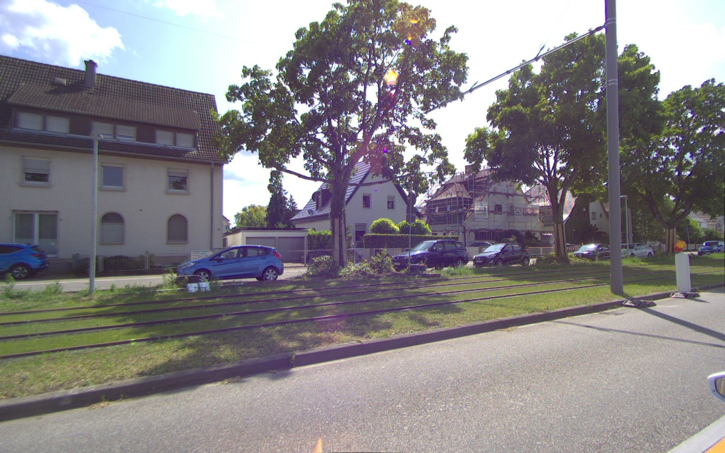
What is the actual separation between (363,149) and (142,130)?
15.0m

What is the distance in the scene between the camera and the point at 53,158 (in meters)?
20.1

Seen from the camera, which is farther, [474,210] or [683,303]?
[474,210]

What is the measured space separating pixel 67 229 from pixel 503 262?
23.5 m

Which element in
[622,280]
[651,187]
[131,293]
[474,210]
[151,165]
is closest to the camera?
[131,293]

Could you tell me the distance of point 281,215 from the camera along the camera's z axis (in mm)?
70118

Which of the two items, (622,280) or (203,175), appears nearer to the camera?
(622,280)

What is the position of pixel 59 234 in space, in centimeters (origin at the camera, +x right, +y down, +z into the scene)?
(-1656, 25, 2014)

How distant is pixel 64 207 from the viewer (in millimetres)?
20275

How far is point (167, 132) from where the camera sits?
934 inches

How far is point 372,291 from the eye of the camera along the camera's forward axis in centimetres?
1089

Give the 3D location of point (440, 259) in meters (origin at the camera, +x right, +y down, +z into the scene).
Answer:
(3.51, 1.35, 17.35)

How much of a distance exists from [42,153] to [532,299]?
24573 millimetres

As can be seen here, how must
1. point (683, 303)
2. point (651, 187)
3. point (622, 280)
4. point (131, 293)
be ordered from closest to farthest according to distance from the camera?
1. point (683, 303)
2. point (131, 293)
3. point (622, 280)
4. point (651, 187)

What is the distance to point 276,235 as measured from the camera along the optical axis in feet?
95.4

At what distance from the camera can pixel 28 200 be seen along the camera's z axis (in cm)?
1951

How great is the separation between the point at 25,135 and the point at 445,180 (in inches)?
1589

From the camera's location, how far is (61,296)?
1006cm

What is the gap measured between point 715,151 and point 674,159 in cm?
367

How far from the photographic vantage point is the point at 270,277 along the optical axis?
46.4 ft

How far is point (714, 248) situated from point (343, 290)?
41771mm

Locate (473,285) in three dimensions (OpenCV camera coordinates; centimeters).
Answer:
(351, 174, 1204)

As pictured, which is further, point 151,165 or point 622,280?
point 151,165
